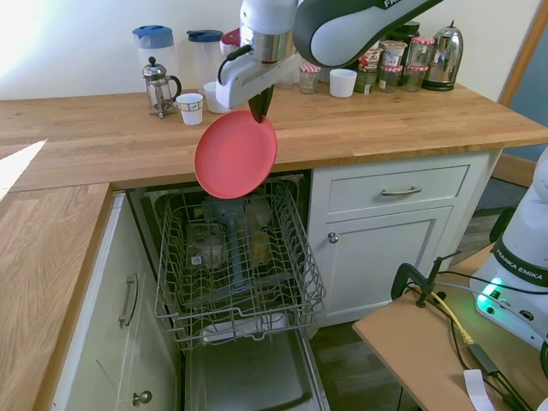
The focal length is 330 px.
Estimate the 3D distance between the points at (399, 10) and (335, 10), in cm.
7.6
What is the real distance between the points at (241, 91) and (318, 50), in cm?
18.1
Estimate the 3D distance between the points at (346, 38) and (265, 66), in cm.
18.5
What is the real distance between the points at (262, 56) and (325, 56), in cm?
14.0
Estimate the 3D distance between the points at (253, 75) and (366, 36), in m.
0.214
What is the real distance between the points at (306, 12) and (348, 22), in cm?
5.1
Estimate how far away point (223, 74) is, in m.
0.519
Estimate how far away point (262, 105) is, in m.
0.659
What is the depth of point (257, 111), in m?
0.660
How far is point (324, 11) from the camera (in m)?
0.389
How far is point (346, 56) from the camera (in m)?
0.424
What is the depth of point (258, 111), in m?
0.662
